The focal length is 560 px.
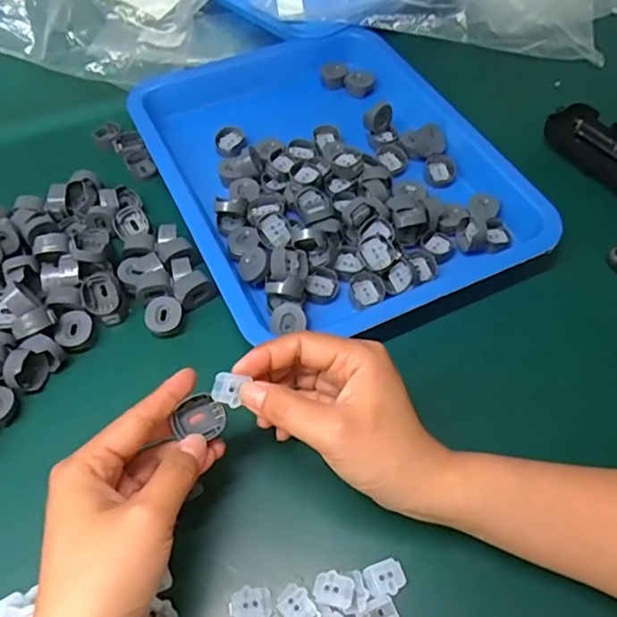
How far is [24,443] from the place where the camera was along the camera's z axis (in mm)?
361

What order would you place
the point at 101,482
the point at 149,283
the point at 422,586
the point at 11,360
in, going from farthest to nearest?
the point at 149,283, the point at 11,360, the point at 422,586, the point at 101,482

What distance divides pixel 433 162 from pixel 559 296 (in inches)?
6.15

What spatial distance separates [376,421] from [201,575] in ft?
0.451

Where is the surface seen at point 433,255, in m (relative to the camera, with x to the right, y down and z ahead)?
(0.096, -0.041, 0.432)

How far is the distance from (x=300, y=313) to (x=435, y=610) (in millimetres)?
196

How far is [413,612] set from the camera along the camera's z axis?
30.5 cm

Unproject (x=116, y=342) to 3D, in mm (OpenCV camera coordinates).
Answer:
(-137, 24, 399)

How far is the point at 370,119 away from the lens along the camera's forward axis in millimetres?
496

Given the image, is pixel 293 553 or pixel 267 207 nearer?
pixel 293 553

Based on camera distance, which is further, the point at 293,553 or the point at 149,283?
the point at 149,283

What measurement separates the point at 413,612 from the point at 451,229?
27.6cm

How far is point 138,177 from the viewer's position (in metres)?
0.495

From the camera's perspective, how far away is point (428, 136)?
19.35 inches

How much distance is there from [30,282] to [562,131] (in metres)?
0.467

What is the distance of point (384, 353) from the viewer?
297 millimetres

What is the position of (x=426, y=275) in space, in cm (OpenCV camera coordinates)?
(9.0, -2.5, 42.7)

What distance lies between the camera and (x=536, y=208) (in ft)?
1.432

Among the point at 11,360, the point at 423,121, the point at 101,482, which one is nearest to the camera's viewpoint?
the point at 101,482

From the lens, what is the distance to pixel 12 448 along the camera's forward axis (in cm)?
35.8

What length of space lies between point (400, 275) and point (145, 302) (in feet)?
0.616

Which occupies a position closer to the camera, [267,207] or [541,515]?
[541,515]

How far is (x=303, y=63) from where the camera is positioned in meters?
0.573
